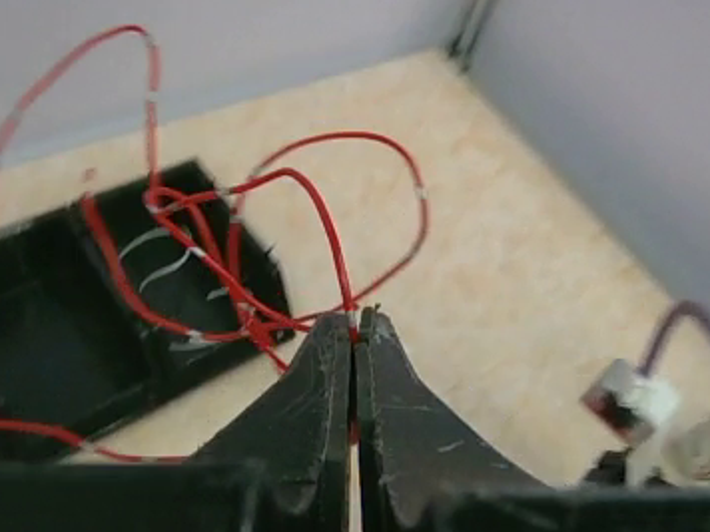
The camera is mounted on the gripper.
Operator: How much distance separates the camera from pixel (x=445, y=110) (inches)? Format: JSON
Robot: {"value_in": 37.2}
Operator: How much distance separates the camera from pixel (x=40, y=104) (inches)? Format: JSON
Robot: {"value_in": 29.1}
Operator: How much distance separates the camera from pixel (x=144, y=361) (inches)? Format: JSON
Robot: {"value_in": 23.6}
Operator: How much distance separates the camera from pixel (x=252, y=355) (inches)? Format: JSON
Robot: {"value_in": 26.1}
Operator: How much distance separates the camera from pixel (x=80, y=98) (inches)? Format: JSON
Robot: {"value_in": 30.0}
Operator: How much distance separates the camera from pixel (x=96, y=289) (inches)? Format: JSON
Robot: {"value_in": 24.3}
